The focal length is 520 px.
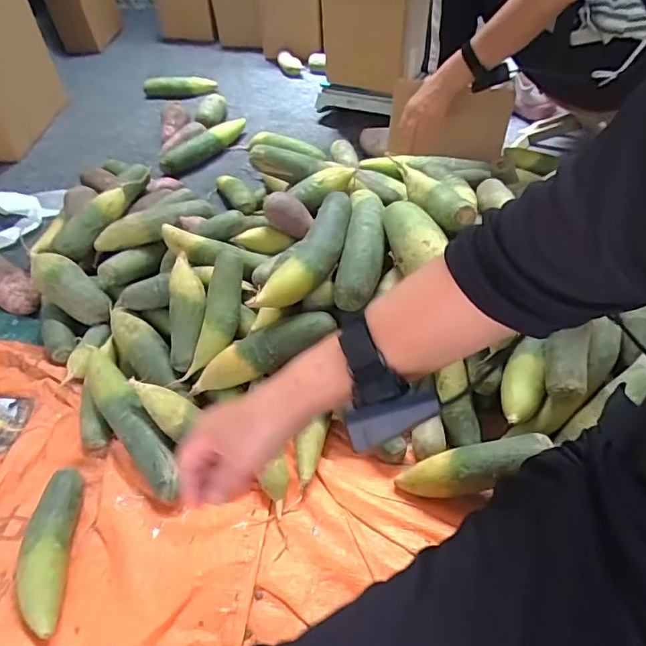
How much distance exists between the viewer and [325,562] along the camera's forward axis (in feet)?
2.221

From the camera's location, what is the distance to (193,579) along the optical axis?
2.170 feet

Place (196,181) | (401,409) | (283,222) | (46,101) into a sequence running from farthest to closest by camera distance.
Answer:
(46,101) > (196,181) > (283,222) > (401,409)

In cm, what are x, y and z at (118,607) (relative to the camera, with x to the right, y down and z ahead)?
(-25.1, 35.0, 63.9)

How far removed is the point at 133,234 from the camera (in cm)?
99.3

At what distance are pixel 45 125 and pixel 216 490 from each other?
149.1cm

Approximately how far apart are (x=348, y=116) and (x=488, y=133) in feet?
1.224

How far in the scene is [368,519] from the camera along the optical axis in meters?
0.705

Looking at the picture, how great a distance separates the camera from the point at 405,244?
782 millimetres

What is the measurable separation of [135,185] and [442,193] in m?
0.637

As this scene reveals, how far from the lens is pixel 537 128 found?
129.0 centimetres

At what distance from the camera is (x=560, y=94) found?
38.62 inches

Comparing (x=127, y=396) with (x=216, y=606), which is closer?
(x=216, y=606)

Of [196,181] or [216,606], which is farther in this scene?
[196,181]

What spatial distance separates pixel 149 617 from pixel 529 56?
3.474 ft

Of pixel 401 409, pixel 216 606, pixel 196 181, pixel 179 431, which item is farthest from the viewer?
pixel 196 181

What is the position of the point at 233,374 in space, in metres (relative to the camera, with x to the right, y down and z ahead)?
(-0.134, 0.077, 0.777)

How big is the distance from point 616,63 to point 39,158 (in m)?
1.391

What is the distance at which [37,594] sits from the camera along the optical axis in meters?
0.624

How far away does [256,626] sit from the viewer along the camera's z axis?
63.1 cm

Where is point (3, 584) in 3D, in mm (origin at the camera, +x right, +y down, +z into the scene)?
(-407, 333, 662)

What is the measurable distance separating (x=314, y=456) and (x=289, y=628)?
0.216 m

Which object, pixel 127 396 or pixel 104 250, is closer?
pixel 127 396
